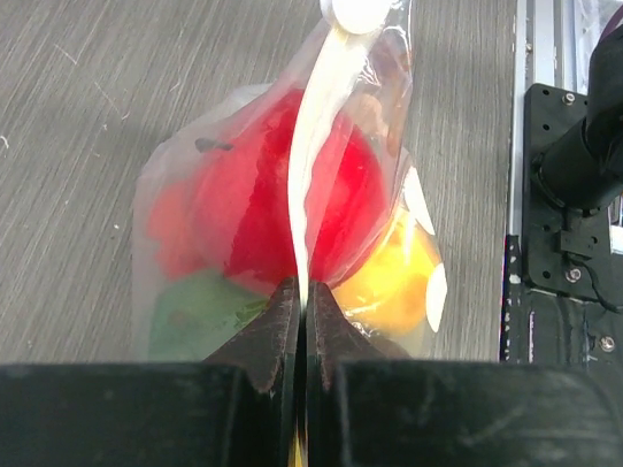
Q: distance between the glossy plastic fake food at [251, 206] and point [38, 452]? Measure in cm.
approx. 13.3 centimetres

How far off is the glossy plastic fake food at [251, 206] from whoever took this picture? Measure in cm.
approx. 16.1 centimetres

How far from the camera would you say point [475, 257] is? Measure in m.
approx. 0.353 metres

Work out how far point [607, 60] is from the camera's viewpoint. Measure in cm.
approx. 28.8 centimetres

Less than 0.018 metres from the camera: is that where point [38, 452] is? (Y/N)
N

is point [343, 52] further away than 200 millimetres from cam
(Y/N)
N

